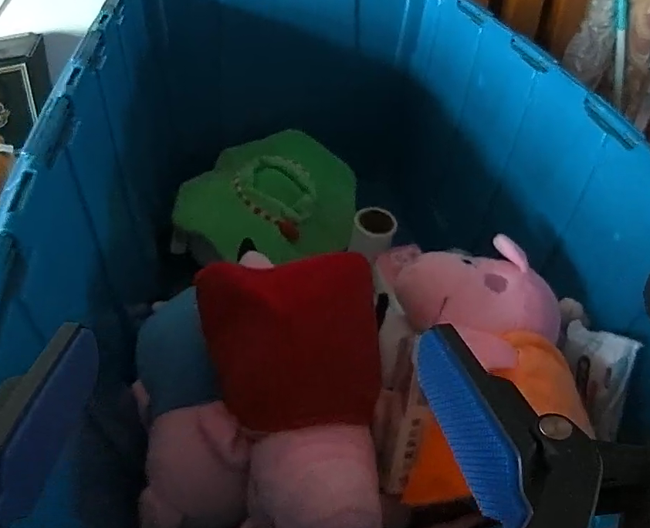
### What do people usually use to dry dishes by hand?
A dish towel

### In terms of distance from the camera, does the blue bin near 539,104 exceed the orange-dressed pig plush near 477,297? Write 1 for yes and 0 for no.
1

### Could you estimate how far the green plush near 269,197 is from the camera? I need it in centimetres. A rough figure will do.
about 49 centimetres

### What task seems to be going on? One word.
Picking

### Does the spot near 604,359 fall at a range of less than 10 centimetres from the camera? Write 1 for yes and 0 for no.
0

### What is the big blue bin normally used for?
Storing or carrying items

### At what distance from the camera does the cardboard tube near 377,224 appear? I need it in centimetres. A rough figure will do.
about 52 centimetres

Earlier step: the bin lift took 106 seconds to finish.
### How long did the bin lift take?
The bin lift took 106 seconds.

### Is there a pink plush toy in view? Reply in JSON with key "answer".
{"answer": "yes"}

